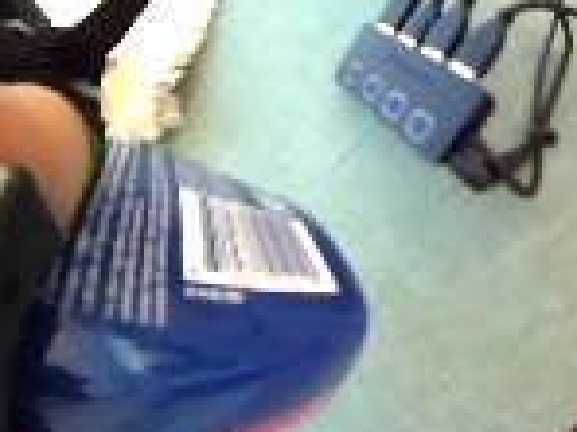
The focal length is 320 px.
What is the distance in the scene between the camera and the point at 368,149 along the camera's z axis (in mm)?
161

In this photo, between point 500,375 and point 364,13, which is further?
point 364,13

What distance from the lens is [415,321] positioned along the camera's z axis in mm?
145

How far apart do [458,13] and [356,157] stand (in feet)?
0.29

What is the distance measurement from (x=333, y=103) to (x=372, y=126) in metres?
0.03

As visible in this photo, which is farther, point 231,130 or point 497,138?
point 231,130

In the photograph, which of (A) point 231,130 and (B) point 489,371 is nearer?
(B) point 489,371

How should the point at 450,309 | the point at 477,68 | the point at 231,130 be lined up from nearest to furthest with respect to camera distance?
the point at 477,68, the point at 450,309, the point at 231,130

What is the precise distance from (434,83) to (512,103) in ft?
0.19

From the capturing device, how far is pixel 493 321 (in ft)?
0.42

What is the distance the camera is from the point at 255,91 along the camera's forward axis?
0.20 m

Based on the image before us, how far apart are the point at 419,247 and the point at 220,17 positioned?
230mm

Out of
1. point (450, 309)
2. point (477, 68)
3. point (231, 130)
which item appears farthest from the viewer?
point (231, 130)

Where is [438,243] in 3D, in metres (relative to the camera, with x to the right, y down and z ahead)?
(0.071, 0.015, 0.142)

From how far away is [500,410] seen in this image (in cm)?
12.1

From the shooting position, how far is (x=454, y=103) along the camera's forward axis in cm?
10.5

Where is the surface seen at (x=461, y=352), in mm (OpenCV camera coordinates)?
(80, 71, 134)

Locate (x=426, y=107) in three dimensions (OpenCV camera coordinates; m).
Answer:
(0.055, -0.043, 0.115)

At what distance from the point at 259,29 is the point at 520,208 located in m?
0.21

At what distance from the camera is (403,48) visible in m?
0.12

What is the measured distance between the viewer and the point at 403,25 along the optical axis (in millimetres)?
128

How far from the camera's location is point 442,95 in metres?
0.11

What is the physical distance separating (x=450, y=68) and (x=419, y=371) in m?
0.14
